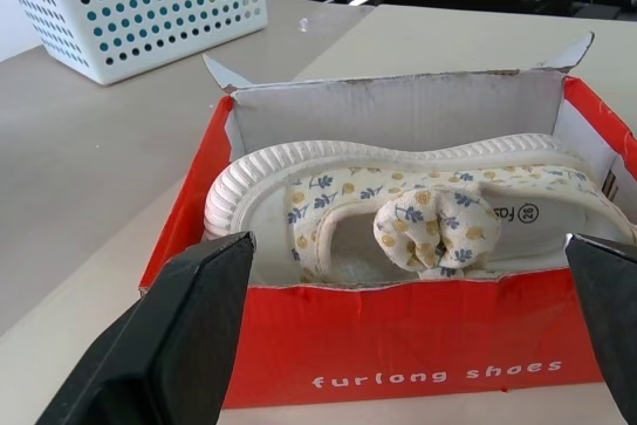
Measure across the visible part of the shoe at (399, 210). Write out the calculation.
Real size ≈ 16.0 cm
Edge pixels: (205, 216), (612, 204)
Size in the image = √((612 - 205)² + (216 - 204)²) = 407 px
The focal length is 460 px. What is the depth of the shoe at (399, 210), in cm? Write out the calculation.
Depth = focal length · real size / size in the image = 460 · 16.0 / 407 = 18.1 cm
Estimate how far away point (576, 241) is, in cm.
10.1
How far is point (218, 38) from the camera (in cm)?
55.0
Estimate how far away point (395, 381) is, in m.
0.18
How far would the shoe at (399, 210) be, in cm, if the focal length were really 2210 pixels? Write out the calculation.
Depth = focal length · real size / size in the image = 2210 · 16.0 / 407 = 86.9 cm
